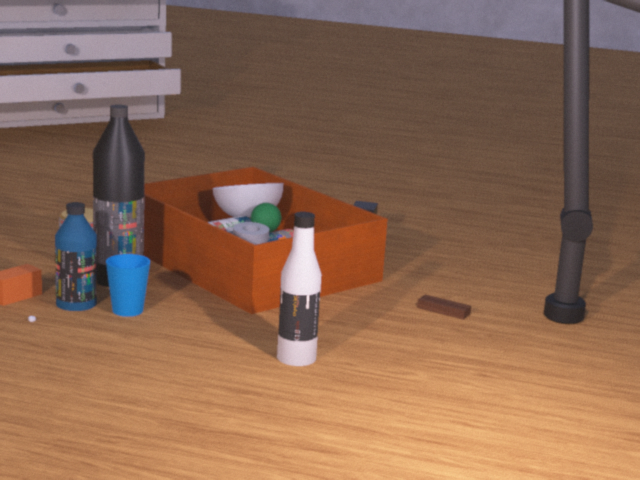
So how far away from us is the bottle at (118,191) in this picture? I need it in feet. 6.6 ft.
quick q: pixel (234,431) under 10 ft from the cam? Yes.
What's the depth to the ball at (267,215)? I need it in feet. 7.1 ft.
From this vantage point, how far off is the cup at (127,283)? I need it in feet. 6.3 ft.
